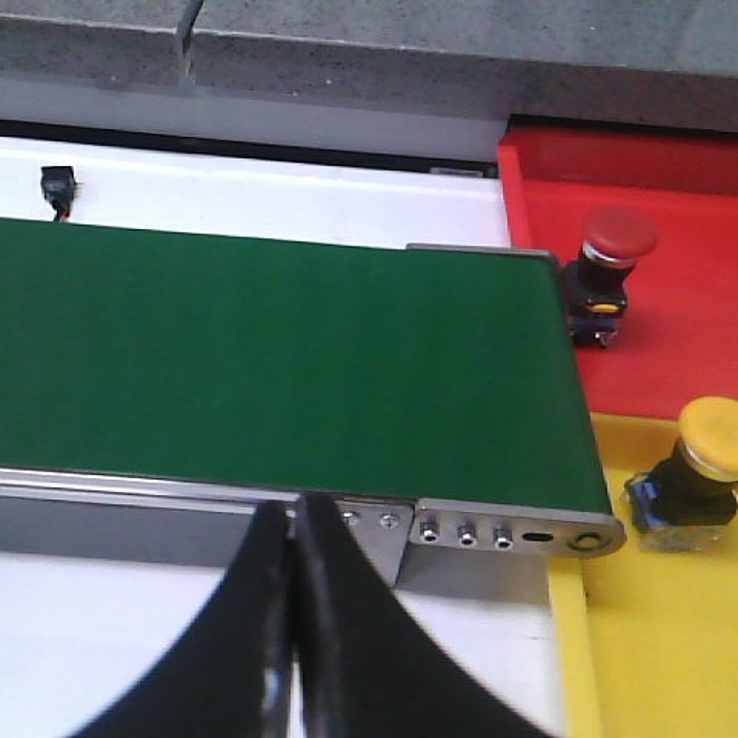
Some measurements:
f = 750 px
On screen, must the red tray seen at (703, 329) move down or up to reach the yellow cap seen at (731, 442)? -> down
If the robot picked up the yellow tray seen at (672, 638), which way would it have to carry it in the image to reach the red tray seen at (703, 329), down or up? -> up
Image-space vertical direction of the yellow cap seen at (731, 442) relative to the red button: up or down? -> down
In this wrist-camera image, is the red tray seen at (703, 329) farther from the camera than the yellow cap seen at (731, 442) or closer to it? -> farther
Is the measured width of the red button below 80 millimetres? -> Yes
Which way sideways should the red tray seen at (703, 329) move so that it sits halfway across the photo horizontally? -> left
